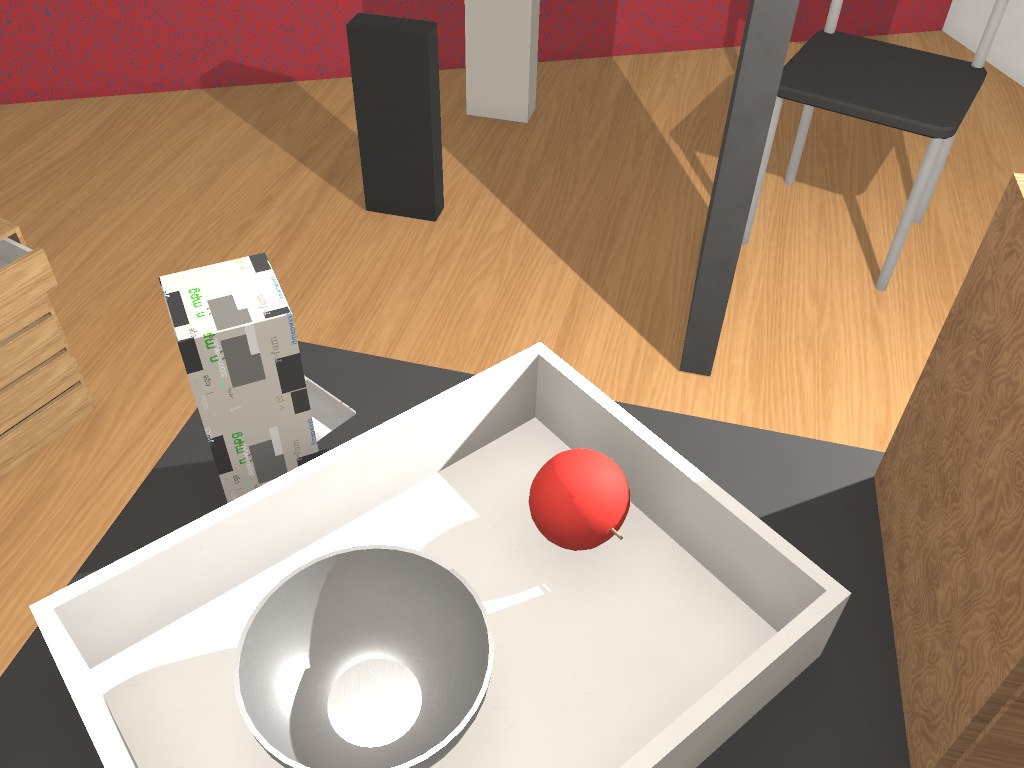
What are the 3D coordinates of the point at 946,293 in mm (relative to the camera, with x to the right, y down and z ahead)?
(1130, -235, 2310)

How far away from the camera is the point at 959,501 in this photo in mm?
535

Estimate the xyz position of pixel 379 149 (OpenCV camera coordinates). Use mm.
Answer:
(-356, -630, 2386)

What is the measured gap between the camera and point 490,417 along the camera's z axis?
714 mm

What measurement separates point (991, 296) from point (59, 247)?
2.398m

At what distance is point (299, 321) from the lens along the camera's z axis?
2174mm

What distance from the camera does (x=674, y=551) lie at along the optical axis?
0.658 metres

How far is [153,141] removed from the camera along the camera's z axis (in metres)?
2.804

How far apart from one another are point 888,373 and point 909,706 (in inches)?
65.18

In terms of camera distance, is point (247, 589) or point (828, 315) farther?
point (828, 315)

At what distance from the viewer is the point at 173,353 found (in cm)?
208.0

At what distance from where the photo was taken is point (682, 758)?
1.657 feet

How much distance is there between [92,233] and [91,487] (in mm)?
945

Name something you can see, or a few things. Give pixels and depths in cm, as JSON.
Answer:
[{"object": "bowl", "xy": [364, 661], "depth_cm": 58.4}]

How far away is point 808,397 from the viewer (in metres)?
2.015

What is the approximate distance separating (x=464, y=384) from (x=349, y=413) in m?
0.132

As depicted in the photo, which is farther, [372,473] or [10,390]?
[10,390]

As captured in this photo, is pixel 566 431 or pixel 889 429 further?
pixel 889 429
